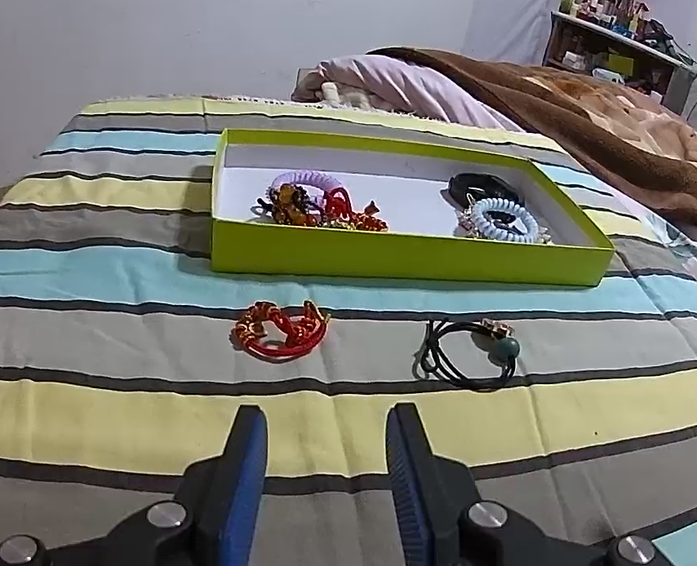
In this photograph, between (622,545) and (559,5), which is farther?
(559,5)

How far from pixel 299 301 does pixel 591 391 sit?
0.565 ft

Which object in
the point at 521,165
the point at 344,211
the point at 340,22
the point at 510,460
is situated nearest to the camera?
the point at 510,460

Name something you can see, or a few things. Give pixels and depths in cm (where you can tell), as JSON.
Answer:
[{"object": "green tray", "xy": [397, 259], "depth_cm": 29.6}, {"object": "red bracelet", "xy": [281, 330]}, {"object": "black hair tie", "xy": [467, 353]}, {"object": "striped cloth", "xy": [87, 422], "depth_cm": 18.4}]

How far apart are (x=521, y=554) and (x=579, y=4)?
9.135ft

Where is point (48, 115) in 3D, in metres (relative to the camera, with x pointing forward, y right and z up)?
(1.094, -0.780, 0.445)

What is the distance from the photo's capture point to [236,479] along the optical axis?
0.087 metres

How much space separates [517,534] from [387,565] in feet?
0.357

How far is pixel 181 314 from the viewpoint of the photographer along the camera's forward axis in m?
0.248

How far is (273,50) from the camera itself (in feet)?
4.611

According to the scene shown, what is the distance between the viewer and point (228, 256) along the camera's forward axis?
0.903 feet

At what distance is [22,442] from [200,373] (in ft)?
0.288

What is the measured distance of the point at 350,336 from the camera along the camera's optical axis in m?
0.258

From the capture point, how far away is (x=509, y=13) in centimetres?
195.0

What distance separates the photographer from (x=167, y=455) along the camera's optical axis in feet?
0.595

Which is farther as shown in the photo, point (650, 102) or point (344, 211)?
point (650, 102)

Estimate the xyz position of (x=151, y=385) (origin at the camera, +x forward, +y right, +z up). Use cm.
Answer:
(20.8, -8.7, -4.6)

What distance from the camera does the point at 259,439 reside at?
108 millimetres
